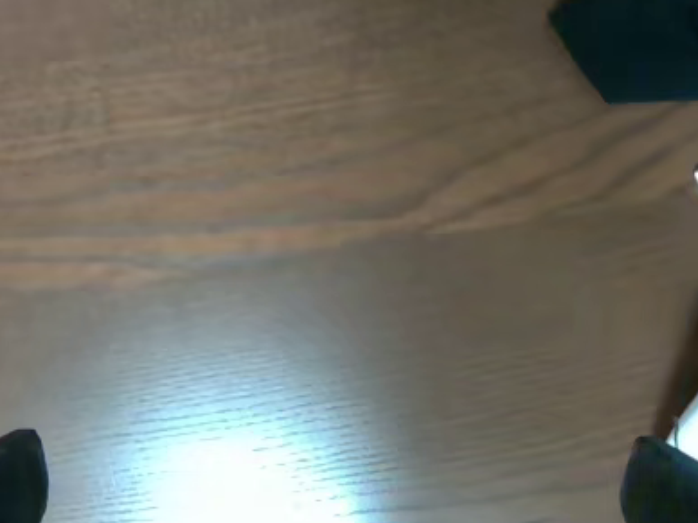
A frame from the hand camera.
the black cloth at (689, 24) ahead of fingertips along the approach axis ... 0.27 metres
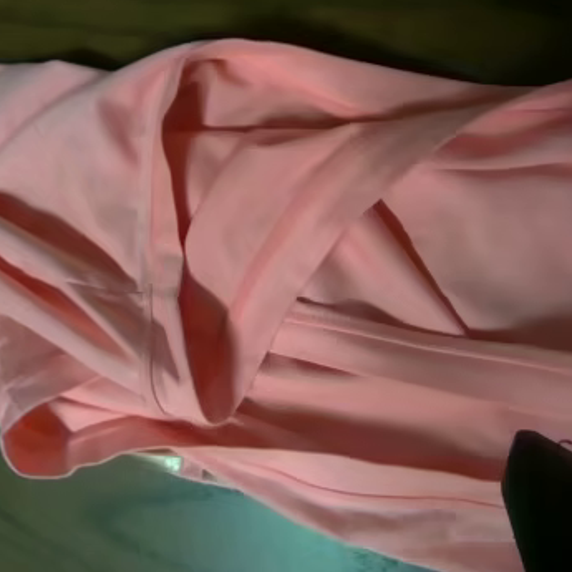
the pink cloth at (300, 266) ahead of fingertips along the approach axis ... 0.11 metres
